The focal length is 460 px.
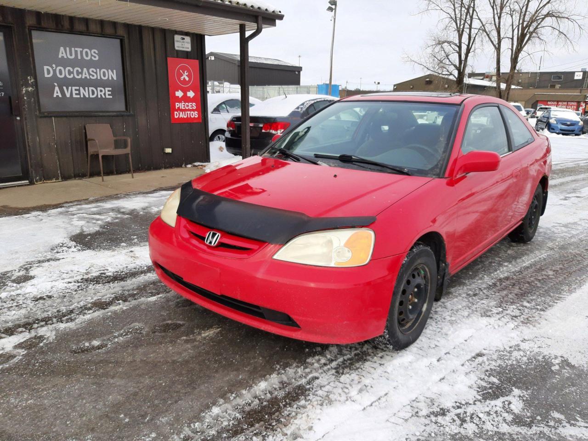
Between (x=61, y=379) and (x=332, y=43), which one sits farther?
(x=332, y=43)

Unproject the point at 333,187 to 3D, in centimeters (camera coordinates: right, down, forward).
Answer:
(24, -20, 285)

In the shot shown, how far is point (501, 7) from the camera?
30688 millimetres

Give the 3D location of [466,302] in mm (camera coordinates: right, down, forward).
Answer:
(1324, 628, 3543)

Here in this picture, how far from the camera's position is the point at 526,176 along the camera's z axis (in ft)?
14.3

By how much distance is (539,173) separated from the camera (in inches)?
189

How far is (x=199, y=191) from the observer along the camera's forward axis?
303cm

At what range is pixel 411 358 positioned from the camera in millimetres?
2762

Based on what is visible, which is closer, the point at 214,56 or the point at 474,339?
the point at 474,339

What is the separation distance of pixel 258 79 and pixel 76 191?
1130 inches

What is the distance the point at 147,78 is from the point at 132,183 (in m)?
2.15

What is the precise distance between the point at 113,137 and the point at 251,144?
2.80m

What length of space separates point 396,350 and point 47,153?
22.4ft

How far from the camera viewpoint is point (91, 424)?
7.06ft

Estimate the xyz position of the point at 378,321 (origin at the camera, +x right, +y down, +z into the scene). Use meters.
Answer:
(0.46, 0.55, 2.50)

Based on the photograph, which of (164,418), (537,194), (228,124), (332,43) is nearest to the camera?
(164,418)

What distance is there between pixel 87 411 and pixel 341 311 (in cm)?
132

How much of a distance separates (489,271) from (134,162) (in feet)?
22.0

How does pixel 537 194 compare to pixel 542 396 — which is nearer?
pixel 542 396

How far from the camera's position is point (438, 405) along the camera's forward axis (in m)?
2.34

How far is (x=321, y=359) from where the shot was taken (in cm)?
273

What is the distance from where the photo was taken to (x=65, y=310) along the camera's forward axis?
324 centimetres

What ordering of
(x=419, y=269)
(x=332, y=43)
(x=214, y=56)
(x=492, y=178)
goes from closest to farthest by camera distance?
(x=419, y=269), (x=492, y=178), (x=332, y=43), (x=214, y=56)
